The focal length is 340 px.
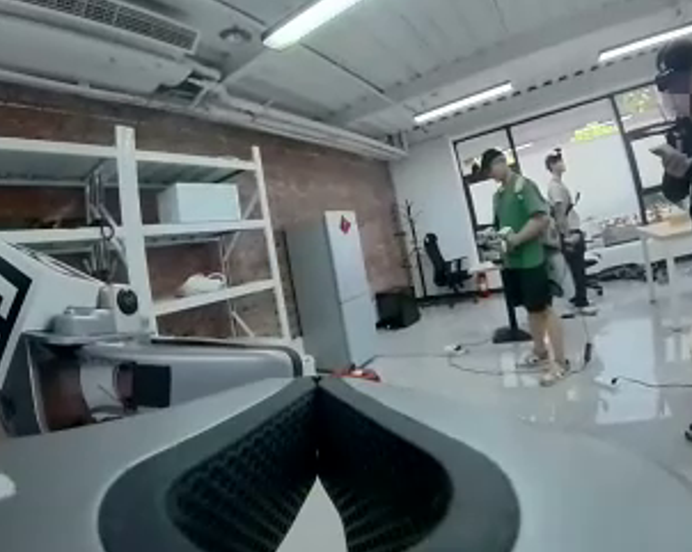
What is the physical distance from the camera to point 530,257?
2.233m

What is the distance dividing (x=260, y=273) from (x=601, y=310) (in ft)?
11.120

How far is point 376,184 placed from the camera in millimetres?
5160

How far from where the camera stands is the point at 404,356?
346.9cm

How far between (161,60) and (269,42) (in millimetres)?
735

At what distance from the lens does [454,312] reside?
15.448 feet

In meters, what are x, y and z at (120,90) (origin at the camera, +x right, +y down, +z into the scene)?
(-1.636, -1.285, 1.953)

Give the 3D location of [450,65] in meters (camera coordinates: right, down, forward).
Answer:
(1.136, -2.154, 3.121)

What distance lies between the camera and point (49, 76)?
59.96 inches

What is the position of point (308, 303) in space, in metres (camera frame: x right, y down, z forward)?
(-0.358, 0.267, 3.320)

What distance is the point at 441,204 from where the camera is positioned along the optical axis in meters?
5.006

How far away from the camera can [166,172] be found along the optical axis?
1.999 meters

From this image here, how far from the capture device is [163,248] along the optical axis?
2.396 meters

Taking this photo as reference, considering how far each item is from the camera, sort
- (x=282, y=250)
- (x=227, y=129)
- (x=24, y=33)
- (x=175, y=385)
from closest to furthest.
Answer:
1. (x=175, y=385)
2. (x=24, y=33)
3. (x=227, y=129)
4. (x=282, y=250)

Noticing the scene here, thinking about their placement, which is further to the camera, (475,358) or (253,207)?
(475,358)

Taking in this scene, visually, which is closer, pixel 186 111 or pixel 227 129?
pixel 186 111

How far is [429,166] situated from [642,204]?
314.7 centimetres

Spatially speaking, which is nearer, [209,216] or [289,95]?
[209,216]

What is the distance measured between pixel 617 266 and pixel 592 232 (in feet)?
2.112

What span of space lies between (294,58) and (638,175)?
188.06 inches

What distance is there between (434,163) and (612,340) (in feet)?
11.115

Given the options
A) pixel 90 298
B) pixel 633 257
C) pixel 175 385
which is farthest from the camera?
pixel 633 257

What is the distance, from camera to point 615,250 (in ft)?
13.512
